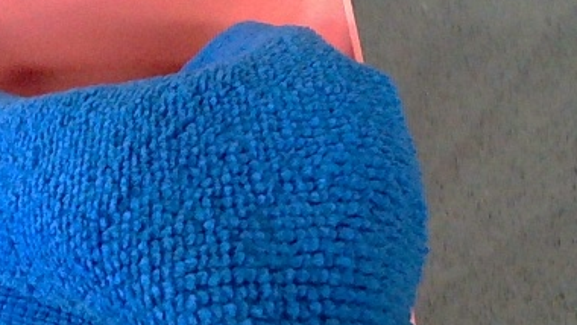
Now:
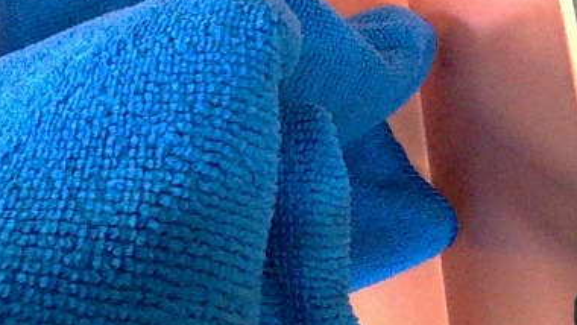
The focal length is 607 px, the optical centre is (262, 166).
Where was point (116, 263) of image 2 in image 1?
moved
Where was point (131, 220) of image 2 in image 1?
moved
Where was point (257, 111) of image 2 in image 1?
moved
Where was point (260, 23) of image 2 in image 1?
moved
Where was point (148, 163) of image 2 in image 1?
moved
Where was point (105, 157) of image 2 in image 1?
moved
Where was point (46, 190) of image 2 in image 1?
moved
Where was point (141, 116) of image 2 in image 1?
moved
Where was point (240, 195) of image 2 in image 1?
moved
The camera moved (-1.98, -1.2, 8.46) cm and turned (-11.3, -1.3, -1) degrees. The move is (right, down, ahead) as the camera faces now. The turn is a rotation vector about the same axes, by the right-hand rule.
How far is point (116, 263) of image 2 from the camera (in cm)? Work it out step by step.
Match in image 1: it moved, so can't triangulate
Depth ≈ 7.5 cm
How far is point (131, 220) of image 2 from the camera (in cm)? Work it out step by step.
Match in image 1: it moved, so can't triangulate
Depth ≈ 7.7 cm
